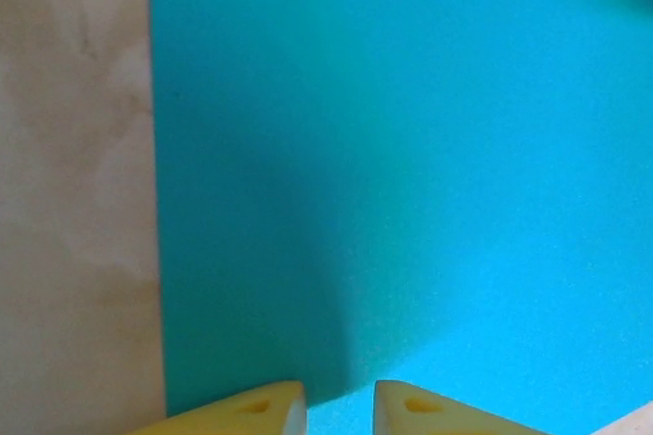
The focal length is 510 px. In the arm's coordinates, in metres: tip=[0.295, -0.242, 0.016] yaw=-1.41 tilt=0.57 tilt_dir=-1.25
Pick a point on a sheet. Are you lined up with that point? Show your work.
Sheet: at (443, 164)
Spot straight below the gripper: (326, 393)
Gap right in the picture ≈ 0.024 m
Gap up in the picture ≈ 0.042 m
Picture right, in the arm's axes = (cos(yaw), sin(yaw)) = (cos(-1.41), sin(-1.41)) = (0.160, -0.987)
Picture up, in the arm's axes = (-sin(yaw), cos(yaw)) = (0.987, 0.160)
Move = gap right × picture right + gap up × picture up = 0.024 × (0.160, -0.987) + 0.042 × (0.987, 0.160) = (0.045, -0.017) m
Goal = tip + move = (0.295, -0.242) + (0.045, -0.017) = (0.340, -0.259) m
Distance to move = √(0.045² + (-0.017)²) = 0.048 m
Lined up (within 0.02 m)? 0.048 ≥ 0.02, so no
